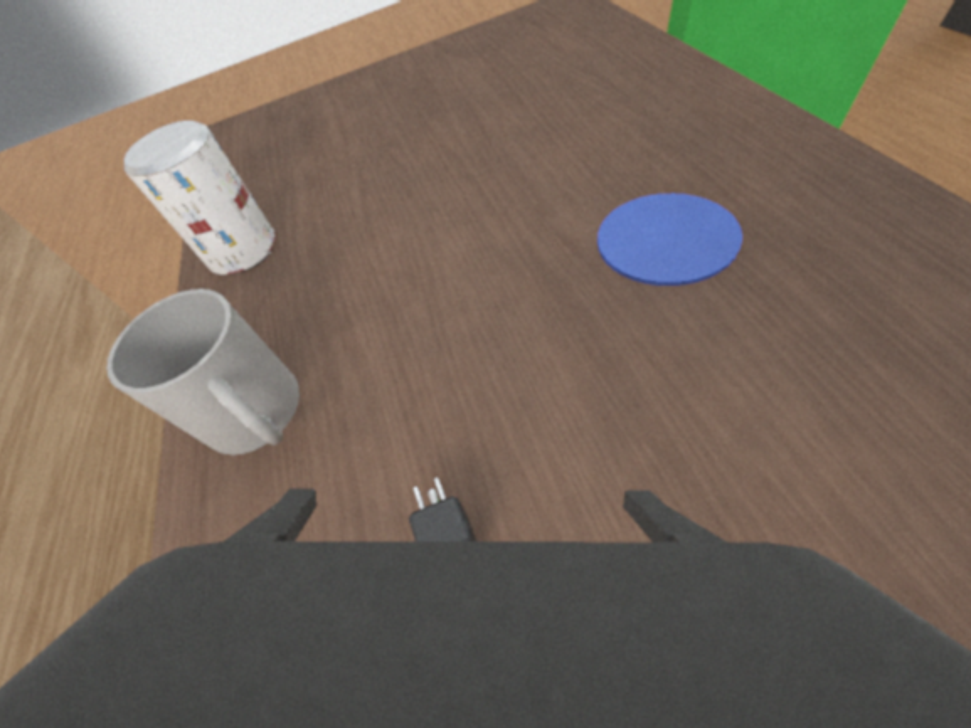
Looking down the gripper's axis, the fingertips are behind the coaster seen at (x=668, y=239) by 20.9 cm.
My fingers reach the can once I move 21.1 cm left, 15.0 cm up and 25.4 cm forward.
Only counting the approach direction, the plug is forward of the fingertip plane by 6.2 cm.
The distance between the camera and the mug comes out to 25.2 cm.
